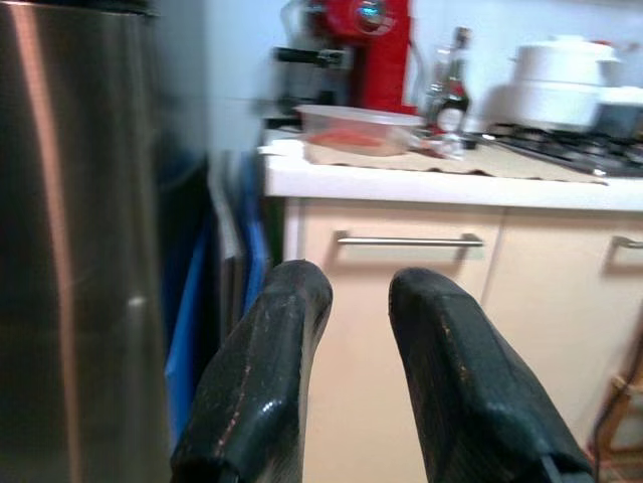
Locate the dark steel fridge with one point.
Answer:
(70, 252)

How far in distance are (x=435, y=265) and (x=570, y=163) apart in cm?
31.4

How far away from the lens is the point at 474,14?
2.922 feet

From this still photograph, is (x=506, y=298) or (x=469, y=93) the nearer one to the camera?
(x=506, y=298)

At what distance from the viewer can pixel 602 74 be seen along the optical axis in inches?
33.41

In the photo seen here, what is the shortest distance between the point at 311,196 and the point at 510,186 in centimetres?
26.1

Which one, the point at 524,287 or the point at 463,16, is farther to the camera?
the point at 463,16

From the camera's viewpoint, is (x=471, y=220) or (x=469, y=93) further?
(x=469, y=93)

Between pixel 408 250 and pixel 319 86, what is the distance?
19.54 inches

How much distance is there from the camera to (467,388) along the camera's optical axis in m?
0.060

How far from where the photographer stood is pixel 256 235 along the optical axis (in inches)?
17.70

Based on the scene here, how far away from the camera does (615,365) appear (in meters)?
0.731

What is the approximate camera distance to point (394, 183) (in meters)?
0.487

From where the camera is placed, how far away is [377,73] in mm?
781

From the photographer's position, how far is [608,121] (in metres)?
0.906

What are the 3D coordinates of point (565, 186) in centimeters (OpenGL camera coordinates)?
(32.1, 7.4, -54.4)

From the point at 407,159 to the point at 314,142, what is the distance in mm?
135

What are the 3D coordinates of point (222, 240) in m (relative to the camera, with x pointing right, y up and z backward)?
(-0.109, 0.001, -0.432)
